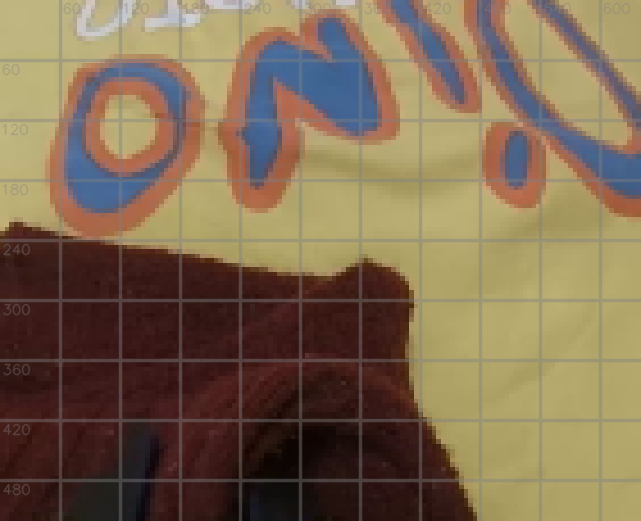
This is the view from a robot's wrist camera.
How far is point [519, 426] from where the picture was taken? 17.6 centimeters.
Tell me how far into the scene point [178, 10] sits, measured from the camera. 27.0 centimeters.
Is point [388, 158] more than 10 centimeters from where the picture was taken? Yes.
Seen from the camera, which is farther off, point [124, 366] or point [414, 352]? Point [414, 352].
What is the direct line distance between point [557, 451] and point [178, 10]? 30.2 centimeters.
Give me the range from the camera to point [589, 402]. 18.2 centimeters.
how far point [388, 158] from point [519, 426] 12.5 centimeters.
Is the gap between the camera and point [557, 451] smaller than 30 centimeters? Yes.
